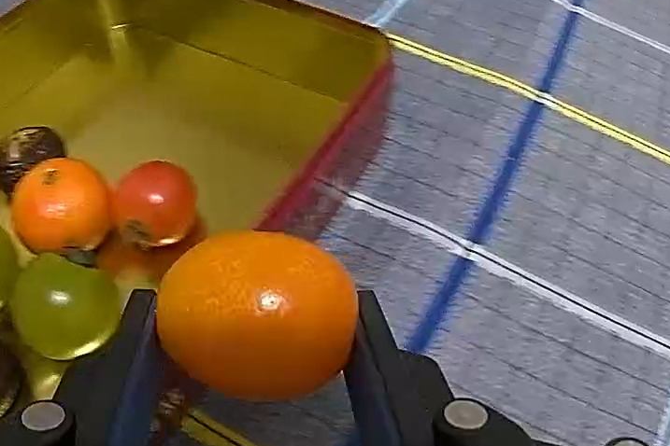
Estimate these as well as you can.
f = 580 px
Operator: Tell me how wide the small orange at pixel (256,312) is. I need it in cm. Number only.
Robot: 3.7
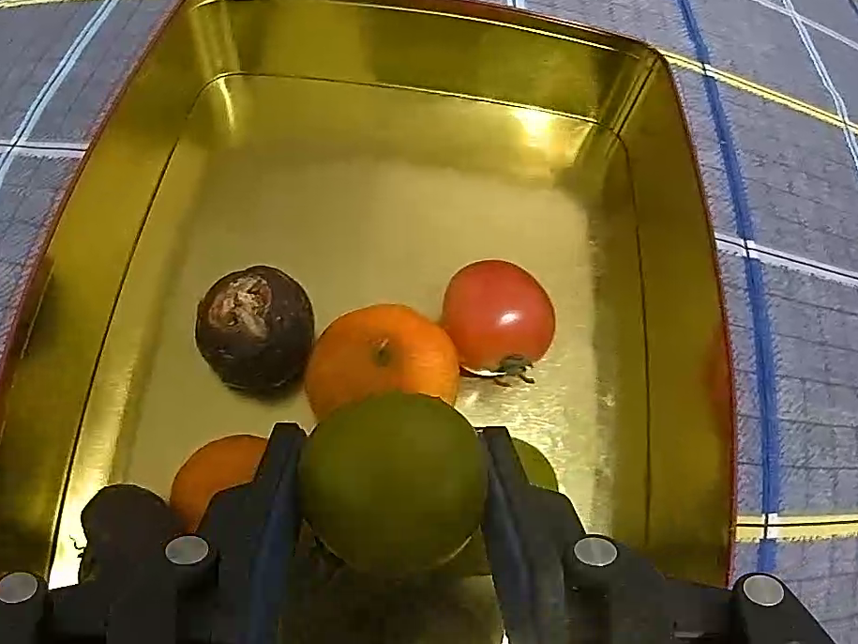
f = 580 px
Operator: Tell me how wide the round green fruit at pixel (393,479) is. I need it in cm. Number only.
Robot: 3.4
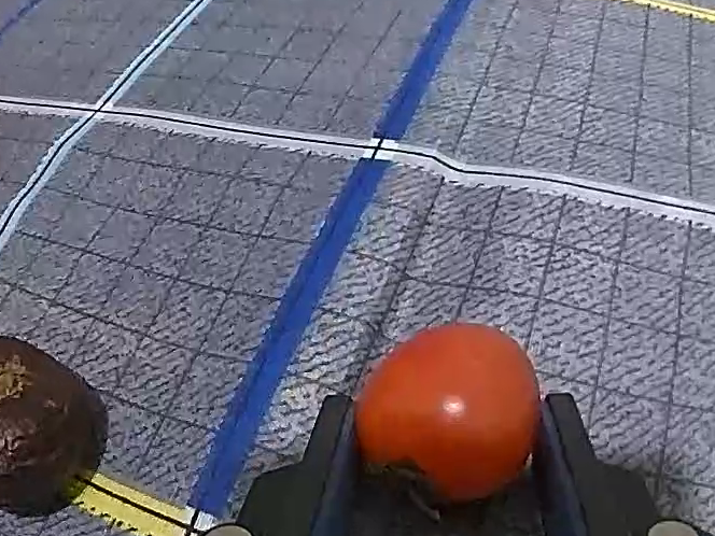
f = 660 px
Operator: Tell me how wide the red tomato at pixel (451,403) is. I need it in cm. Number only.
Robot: 2.9
